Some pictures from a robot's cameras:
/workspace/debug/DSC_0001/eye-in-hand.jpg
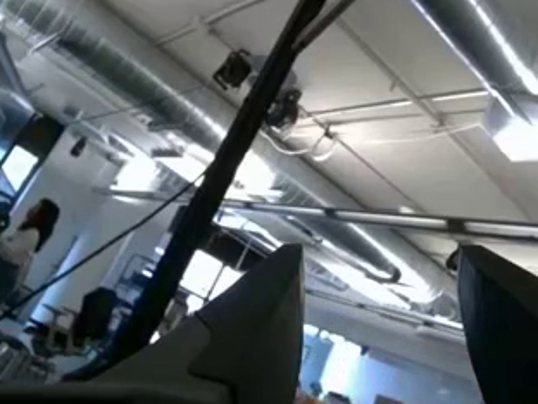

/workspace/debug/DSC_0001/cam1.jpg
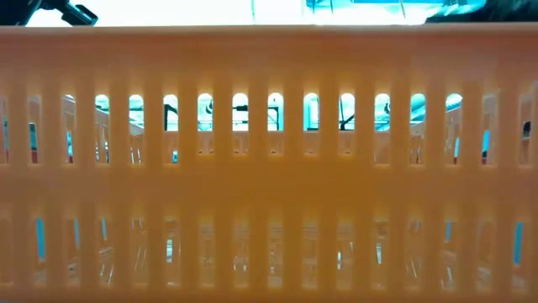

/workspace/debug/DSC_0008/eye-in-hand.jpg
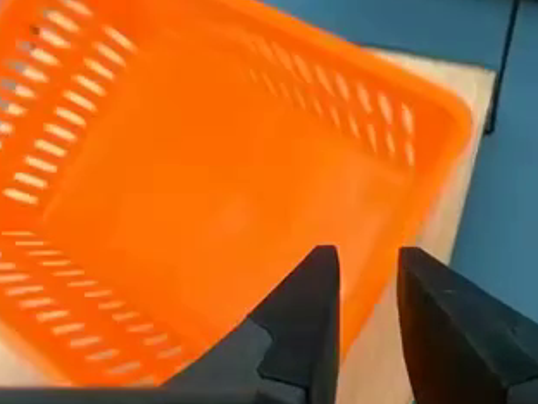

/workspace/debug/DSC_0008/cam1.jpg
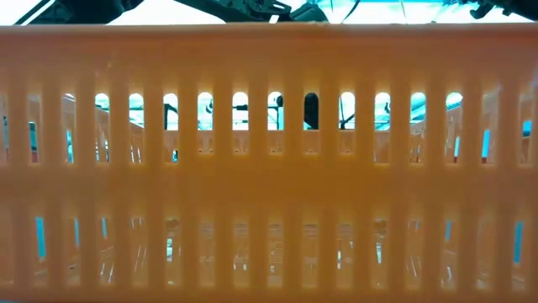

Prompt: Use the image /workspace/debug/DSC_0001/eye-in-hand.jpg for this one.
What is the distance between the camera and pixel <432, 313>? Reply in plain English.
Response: That's 416 cm.

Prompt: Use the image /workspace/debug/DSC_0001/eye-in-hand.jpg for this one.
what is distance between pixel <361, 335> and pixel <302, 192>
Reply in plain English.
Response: Somewhere around 125 cm.

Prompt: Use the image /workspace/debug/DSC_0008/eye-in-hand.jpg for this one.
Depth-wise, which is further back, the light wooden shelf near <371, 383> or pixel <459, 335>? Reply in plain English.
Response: The light wooden shelf near <371, 383>, I'd say.

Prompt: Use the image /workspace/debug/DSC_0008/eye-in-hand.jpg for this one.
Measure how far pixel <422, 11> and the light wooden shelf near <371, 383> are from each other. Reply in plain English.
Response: 17 cm or so.

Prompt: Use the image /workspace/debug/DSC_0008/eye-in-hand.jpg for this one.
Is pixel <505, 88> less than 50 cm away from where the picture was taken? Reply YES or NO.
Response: YES

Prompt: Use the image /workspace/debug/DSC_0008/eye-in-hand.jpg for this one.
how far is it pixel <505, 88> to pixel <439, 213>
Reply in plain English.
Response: approx 8 cm

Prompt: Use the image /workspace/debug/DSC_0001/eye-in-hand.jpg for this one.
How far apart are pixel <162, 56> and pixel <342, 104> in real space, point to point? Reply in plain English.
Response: ~123 cm

